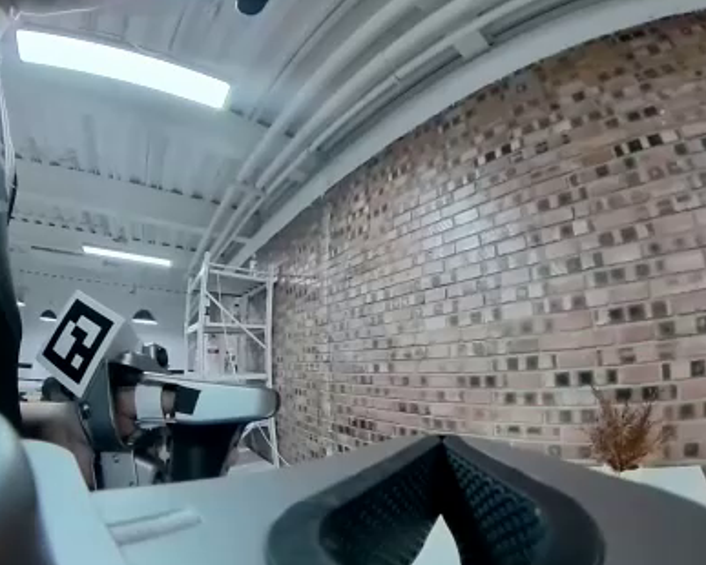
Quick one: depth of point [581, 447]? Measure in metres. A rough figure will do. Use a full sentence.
In camera coordinates, point [581, 447] has a depth of 0.6 meters.
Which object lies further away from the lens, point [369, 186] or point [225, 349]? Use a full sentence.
Comparing how far point [369, 186] and point [225, 349] are from the camera, the farther is point [225, 349].
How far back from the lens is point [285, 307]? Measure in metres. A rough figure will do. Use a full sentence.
The z-distance from the camera to point [285, 307] is 2.4 meters.
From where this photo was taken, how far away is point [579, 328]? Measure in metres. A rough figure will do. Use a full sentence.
The camera is separated from point [579, 328] by 0.6 meters.
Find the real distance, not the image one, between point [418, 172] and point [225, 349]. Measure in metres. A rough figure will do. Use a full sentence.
The Euclidean distance from point [418, 172] to point [225, 349] measures 2.2 meters.
